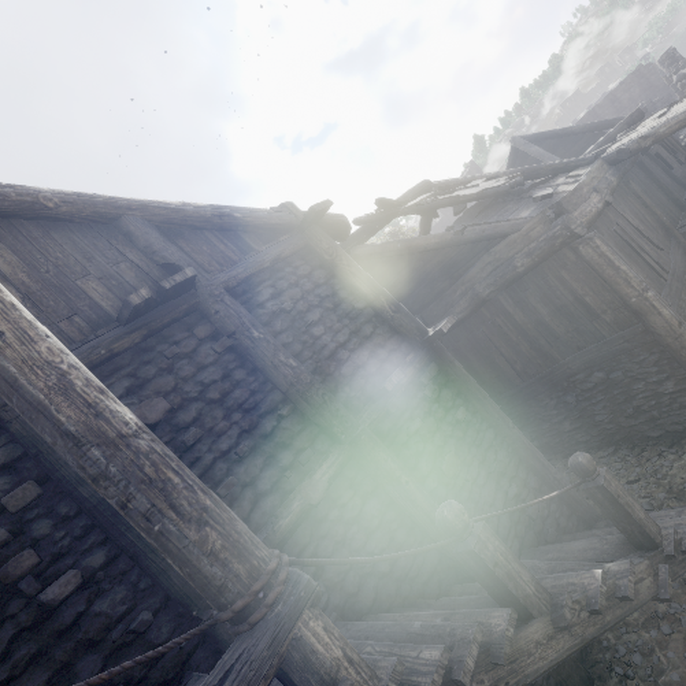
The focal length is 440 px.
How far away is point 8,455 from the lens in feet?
14.5

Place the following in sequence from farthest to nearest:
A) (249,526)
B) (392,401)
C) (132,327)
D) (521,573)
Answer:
1. (392,401)
2. (132,327)
3. (249,526)
4. (521,573)

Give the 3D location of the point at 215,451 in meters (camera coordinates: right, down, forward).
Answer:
(-1.45, 1.24, 5.31)

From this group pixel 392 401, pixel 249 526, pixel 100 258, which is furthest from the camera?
pixel 392 401

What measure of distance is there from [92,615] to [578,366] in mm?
9031

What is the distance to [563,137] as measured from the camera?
1906 cm

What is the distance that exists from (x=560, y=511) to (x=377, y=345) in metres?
4.37

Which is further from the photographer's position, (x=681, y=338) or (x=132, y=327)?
(x=681, y=338)

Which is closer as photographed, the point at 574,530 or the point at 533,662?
the point at 533,662

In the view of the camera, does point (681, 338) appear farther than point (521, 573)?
Yes

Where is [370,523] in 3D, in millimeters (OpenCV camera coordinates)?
(375, 2290, 5697)

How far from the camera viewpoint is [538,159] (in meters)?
20.2

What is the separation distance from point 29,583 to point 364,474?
11.6 ft

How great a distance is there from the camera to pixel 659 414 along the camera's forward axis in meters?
8.45

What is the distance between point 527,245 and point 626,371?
10.7 ft

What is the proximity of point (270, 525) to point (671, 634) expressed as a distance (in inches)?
225

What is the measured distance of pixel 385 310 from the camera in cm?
753

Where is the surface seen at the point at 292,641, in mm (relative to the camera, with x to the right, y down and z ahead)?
(-286, 1765, 2729)

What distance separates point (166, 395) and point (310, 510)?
218cm

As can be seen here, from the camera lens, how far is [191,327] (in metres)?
5.89

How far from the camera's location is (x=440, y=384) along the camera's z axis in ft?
24.4

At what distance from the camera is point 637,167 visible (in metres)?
12.4

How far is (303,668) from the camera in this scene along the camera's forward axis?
106 inches
